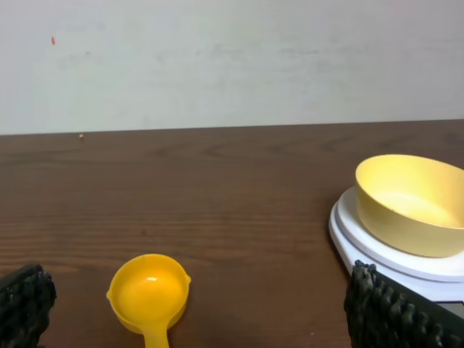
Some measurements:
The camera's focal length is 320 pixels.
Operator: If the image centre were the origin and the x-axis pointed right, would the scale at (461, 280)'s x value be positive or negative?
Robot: positive
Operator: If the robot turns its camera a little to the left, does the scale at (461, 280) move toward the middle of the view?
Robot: no
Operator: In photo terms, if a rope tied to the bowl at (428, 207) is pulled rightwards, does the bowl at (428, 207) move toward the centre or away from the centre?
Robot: away from the centre
